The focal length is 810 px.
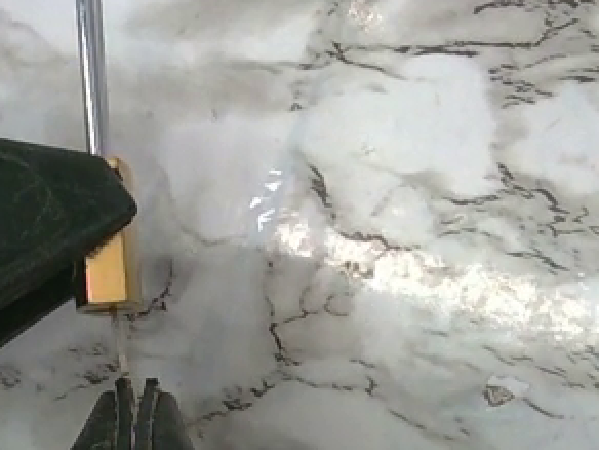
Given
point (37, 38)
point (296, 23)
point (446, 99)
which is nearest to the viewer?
point (446, 99)

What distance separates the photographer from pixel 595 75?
16.0 cm

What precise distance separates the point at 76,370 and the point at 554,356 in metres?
0.112

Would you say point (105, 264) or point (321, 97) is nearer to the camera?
point (105, 264)

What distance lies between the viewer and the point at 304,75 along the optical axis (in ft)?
0.617

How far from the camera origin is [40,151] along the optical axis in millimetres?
134

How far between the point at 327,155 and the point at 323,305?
0.108ft

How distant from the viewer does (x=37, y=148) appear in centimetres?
13.4

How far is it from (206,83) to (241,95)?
1.1cm

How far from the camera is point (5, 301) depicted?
12.6 centimetres

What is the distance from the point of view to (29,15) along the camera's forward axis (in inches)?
9.27

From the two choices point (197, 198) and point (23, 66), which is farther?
point (23, 66)

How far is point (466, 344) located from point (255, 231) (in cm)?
5.3

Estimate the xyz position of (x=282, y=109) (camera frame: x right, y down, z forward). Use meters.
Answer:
(-0.005, -0.026, 0.188)

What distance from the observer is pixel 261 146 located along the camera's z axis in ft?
0.618

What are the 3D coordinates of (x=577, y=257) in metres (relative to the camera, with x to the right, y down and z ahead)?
(0.049, 0.006, 0.153)

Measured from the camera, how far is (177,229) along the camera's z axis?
0.193 m

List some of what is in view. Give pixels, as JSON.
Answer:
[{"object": "thin key", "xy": [122, 348]}]
